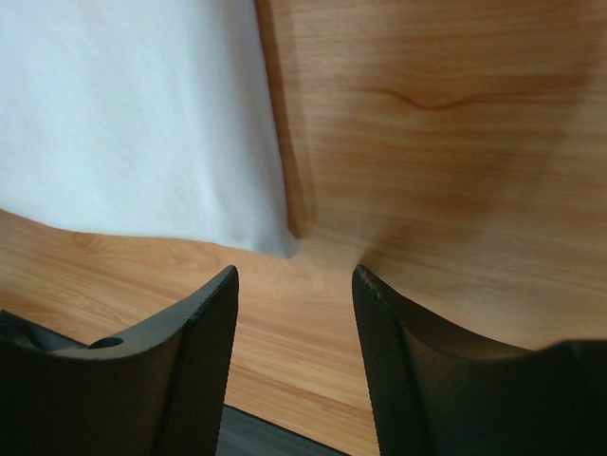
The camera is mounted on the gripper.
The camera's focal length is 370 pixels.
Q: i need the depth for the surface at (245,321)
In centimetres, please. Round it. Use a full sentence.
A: The camera is separated from the surface at (245,321) by 21cm.
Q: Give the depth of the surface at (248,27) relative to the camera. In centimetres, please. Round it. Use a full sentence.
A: The surface at (248,27) sits 11cm from the camera.
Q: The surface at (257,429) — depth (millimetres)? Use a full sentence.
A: Seen from the camera, the surface at (257,429) lies at a depth of 296mm.
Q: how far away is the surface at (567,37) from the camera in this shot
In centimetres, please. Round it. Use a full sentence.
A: Seen from the camera, the surface at (567,37) lies at a depth of 8cm.
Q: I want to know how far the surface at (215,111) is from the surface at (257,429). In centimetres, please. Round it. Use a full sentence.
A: distance from the surface at (215,111) to the surface at (257,429) is roughly 27cm
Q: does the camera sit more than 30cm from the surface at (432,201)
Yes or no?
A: No
